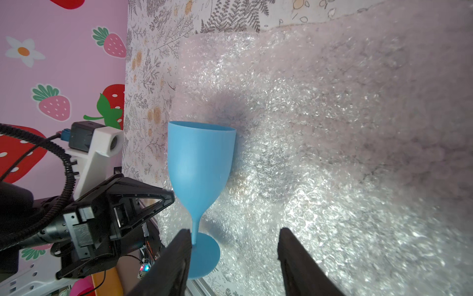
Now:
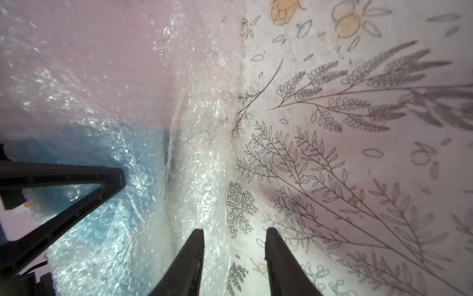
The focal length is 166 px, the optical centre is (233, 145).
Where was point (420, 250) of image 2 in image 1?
out of view
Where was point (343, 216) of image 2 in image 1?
out of view
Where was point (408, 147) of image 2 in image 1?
out of view
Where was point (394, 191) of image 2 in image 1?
out of view
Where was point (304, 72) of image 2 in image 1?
out of view
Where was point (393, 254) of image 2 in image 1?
out of view
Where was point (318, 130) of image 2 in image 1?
out of view
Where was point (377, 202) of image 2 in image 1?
out of view
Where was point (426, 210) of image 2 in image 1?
out of view
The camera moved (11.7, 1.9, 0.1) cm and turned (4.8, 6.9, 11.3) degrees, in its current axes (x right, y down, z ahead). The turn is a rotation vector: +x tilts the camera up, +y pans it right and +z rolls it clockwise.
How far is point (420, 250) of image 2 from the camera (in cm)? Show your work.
Same point in image 1: out of view, so can't triangulate
Estimated depth ~ 7.6 cm
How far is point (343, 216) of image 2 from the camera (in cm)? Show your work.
Same point in image 1: out of view, so can't triangulate
Estimated depth ~ 9.2 cm
